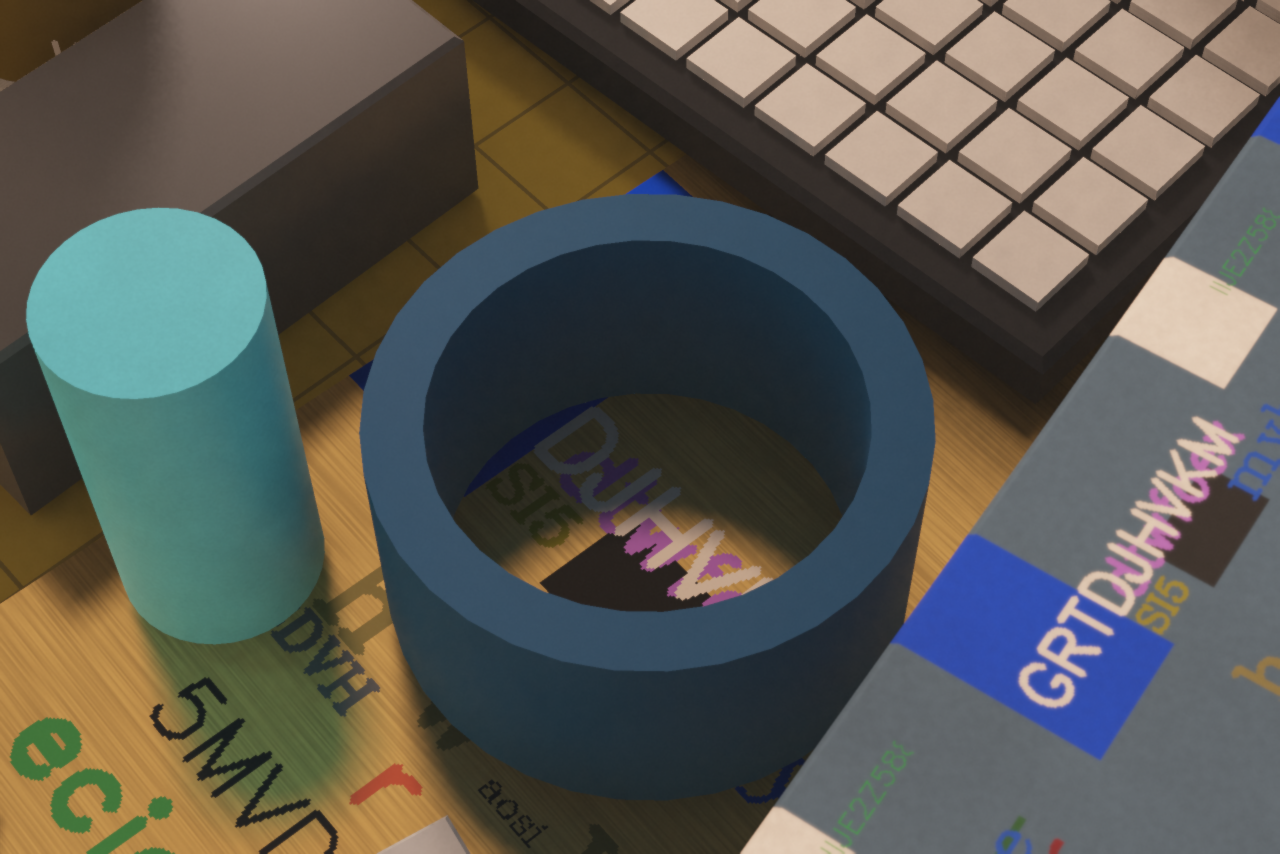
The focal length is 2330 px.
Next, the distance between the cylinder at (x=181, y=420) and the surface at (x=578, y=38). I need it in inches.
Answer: approx. 6in
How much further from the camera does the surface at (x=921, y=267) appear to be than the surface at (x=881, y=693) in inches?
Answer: approx. 10in
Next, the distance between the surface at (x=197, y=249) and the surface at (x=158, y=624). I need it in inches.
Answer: approx. 3in
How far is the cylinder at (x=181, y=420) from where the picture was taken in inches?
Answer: approx. 14in
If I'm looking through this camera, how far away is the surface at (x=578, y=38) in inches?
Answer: approx. 19in
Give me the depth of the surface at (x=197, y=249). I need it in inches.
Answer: approx. 15in
